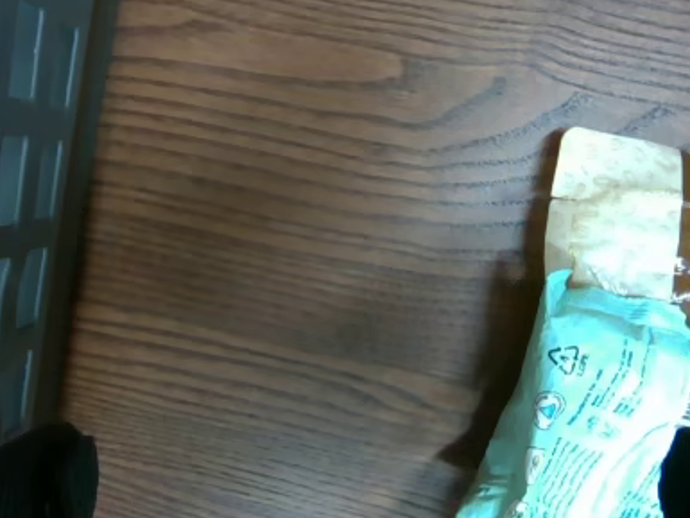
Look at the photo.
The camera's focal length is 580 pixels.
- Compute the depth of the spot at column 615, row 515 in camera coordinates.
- 19.3 cm.
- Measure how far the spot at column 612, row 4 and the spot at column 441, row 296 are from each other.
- 12.8 cm.
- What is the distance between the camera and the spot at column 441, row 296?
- 23.3 cm.
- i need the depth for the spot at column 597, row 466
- 18.7 cm.
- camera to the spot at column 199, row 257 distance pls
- 24.2 cm.
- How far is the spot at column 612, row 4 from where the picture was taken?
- 21.2 cm.
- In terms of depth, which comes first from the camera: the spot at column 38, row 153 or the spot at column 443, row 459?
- The spot at column 38, row 153.
